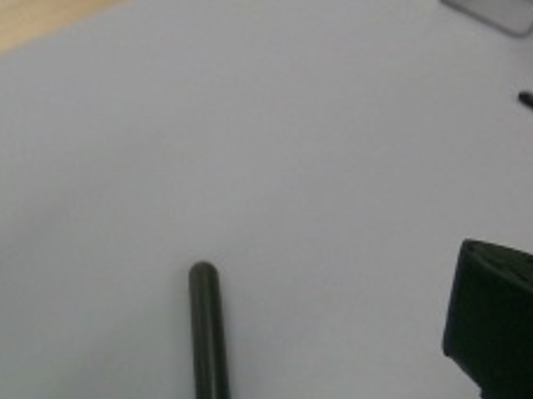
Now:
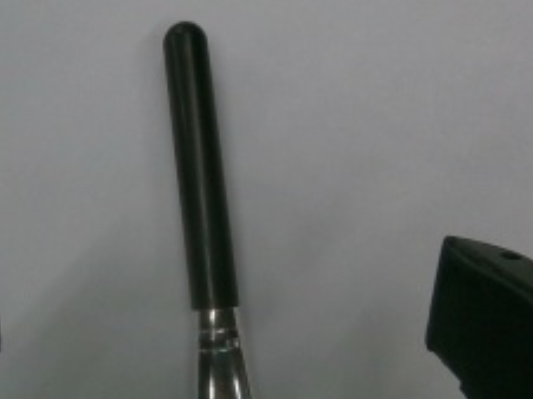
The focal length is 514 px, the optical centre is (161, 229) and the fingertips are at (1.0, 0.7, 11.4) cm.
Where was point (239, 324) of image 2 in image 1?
out of view
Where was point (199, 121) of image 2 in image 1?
[210, 324]
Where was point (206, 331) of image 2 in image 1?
out of view
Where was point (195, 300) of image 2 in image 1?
out of view
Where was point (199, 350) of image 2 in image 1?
out of view
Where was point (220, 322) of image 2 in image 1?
out of view
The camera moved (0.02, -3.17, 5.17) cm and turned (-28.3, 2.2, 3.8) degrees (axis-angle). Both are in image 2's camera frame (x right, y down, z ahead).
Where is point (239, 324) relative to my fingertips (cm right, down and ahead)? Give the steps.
Match in image 1: out of view, so can't triangulate
Estimated depth ≈ 12.8 cm
Right of the camera = (x - centre x) * depth / focal length = (239 - 161) * 12.8 / 514 = 1.9 cm
Down from the camera = (y - centre y) * depth / focal length = (324 - 229) * 12.8 / 514 = 2.4 cm
Offset = (right, down, depth) - fingertips = (1.9, 2.4, 12.8) - (1.0, 0.7, 11.4) = (0.9, 1.7, 1.4) cm
Between the fingers? no
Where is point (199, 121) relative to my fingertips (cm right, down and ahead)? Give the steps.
Match in image 1: (210, 324)
Lens distortion: small
With the camera's turn undone = (210, 324) rotated by (28.3, -2.2, -3.8) degrees = (189, 61)
Parallax in y = 61 - 121 = -60 px
Pixels from centre = 61 - 229 = -168 px
Depth = (focal length * move down - pixels from centre * move ahead) / parallax = (514 * (-3.17) - (-168) * 5.17) / (-60) = (-1629.38 - (-868.56)) / (-60) = -760.82 / (-60) = 12.7 cm
Right of the camera = (x - centre x) * depth / focal length = (199 - 161) * 12.7 / 514 = 0.9 cm
Down from the camera = (y - centre y) * depth / focal length = (121 - 229) * 12.7 / 514 = -2.7 cm
Offset = (right, down, depth) - fingertips = (0.9, -2.7, 12.7) - (1.0, 0.7, 11.4) = (-0.1, -3.4, 1.3) cm
Between the fingers? no
